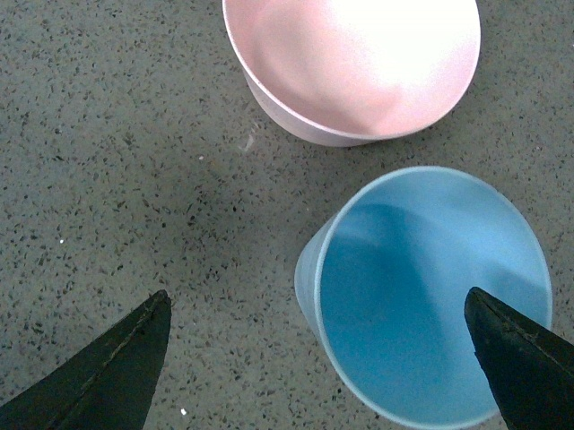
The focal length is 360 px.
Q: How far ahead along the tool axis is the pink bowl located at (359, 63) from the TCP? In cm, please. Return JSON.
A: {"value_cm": 13.9}
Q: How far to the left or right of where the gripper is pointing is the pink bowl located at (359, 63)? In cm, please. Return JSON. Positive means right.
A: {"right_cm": 3.1}
